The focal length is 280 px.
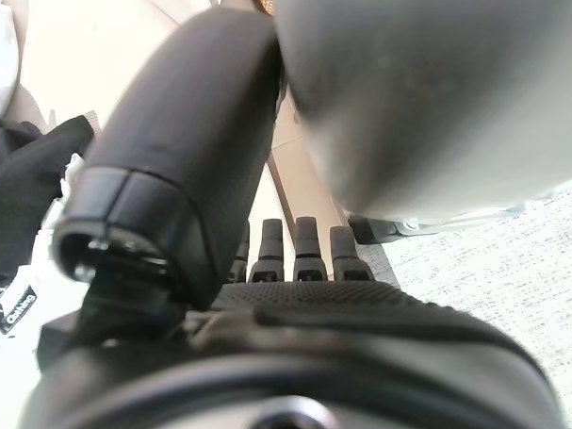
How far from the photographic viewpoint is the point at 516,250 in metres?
0.582

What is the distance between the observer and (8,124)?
0.289m

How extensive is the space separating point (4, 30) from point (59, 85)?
0.340 feet

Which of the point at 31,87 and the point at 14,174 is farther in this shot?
the point at 31,87

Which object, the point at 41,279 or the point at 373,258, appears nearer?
the point at 41,279

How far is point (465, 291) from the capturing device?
60.4 centimetres

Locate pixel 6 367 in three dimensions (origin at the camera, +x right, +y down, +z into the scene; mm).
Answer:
(-278, 152, 263)

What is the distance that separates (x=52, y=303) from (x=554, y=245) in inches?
30.87

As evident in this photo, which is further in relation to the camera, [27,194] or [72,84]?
[72,84]

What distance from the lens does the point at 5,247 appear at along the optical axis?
0.247 meters

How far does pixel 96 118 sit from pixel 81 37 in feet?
0.456

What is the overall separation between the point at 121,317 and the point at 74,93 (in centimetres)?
43.7

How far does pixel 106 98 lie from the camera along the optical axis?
363 mm

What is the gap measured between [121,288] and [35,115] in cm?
44.6

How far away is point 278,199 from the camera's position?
0.493 m

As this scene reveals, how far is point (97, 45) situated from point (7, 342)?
38.6 cm

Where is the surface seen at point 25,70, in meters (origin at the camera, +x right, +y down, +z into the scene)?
(-0.361, -0.200, 0.364)

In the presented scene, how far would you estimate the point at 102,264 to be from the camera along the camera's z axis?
0.169 feet

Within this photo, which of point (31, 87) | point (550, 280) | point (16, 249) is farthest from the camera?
point (550, 280)

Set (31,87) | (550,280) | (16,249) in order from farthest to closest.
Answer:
(550,280) → (31,87) → (16,249)

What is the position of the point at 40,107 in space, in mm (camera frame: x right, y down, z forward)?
(-324, -142, 351)

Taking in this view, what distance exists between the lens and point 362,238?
647 millimetres

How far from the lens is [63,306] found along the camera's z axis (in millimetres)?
261
